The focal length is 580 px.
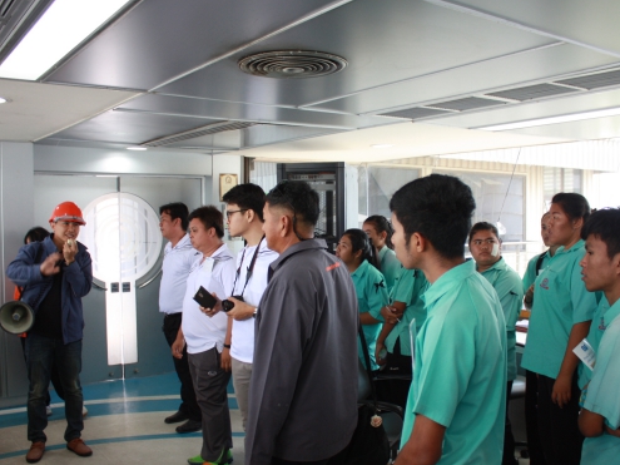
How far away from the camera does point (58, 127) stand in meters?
4.49

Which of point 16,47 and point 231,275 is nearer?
point 16,47

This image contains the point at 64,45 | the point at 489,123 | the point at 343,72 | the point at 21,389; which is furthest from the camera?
the point at 21,389

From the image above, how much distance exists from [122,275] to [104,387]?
1.16 m

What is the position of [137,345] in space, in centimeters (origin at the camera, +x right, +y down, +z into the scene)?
(-184, 120, 616)

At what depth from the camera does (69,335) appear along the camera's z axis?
13.2ft

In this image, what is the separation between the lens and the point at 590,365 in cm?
228

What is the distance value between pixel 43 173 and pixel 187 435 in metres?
2.95

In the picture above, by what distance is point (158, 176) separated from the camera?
628 cm

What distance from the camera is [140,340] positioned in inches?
243

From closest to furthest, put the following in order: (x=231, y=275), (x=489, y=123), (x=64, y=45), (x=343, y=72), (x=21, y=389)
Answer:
(x=64, y=45) → (x=343, y=72) → (x=231, y=275) → (x=489, y=123) → (x=21, y=389)

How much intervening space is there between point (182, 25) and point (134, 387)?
4.50 metres

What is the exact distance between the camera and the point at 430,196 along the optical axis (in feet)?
4.98

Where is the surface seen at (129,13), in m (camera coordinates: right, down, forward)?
(-0.62, -0.75, 1.99)

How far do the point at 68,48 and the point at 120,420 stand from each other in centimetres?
339

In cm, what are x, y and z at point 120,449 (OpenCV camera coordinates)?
(-137, 158, 418)

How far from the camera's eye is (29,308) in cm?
397

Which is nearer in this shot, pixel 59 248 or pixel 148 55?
pixel 148 55

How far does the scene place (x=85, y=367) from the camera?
5907mm

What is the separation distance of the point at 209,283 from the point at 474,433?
2.38 meters

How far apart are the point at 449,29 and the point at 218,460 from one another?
285cm

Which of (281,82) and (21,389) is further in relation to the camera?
(21,389)

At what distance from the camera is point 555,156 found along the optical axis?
19.8 feet
